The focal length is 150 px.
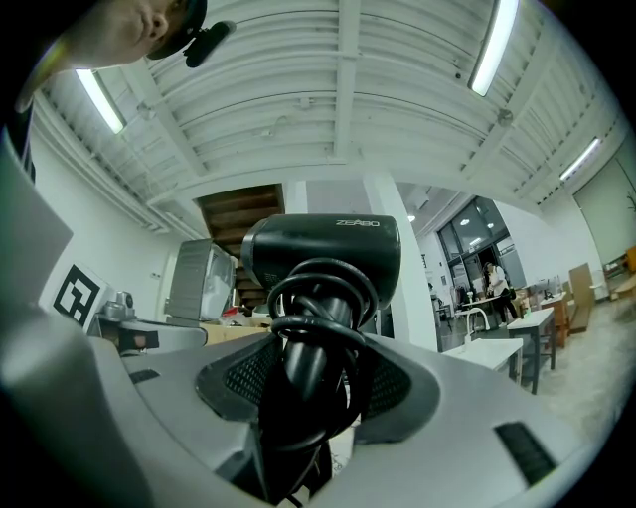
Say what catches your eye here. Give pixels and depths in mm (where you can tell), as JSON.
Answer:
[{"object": "handle", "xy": [297, 381], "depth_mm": 76}, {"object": "cord", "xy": [315, 299]}]

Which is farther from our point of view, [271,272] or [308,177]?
[308,177]

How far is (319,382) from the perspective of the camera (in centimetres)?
7.8

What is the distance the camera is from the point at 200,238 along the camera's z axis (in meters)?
2.313

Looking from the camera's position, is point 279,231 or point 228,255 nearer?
point 279,231

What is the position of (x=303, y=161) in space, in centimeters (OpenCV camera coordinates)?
(-14.2, -98.3, 135.7)

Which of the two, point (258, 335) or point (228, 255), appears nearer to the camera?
point (258, 335)

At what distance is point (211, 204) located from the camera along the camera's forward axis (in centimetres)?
174.8

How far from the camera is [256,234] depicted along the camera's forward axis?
117 millimetres

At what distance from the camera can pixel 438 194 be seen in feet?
15.263

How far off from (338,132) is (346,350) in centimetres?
162.7

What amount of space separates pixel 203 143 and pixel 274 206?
1166 mm

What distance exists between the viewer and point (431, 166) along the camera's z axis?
1.404 m

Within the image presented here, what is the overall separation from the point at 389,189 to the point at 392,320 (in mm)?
1228

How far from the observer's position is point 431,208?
17.415 feet

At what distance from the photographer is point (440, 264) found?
5.970 metres

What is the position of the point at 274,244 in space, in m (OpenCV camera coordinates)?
(-0.032, -0.010, 0.111)

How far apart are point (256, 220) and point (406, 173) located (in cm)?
201.4
